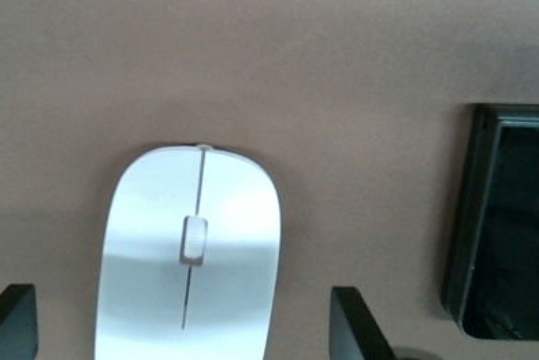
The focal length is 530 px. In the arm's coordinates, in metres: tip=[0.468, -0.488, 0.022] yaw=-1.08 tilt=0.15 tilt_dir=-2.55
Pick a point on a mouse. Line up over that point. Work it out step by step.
Mouse: at (189, 270)
Spot straight below the gripper: (184, 307)
Gap right in the image ≈ 0.002 m
Gap up in the image ≈ 0.012 m
Image right, in the arm's axes = (cos(yaw), sin(yaw)) = (cos(-1.08), sin(-1.08)) = (0.471, -0.882)
Image up, in the arm's axes = (-sin(yaw), cos(yaw)) = (0.882, 0.471)
Move = gap right · image right + gap up · image up = 0.002 · (0.471, -0.882) + 0.012 · (0.882, 0.471) = (0.012, 0.004) m
Goal = tip + move = (0.468, -0.488) + (0.012, 0.004) = (0.480, -0.484) m
Length of the move = √(0.012² + 0.004²) = 0.013 m
Lined up to begin with (within 0.02 m)? 0.013 < 0.02, so yes
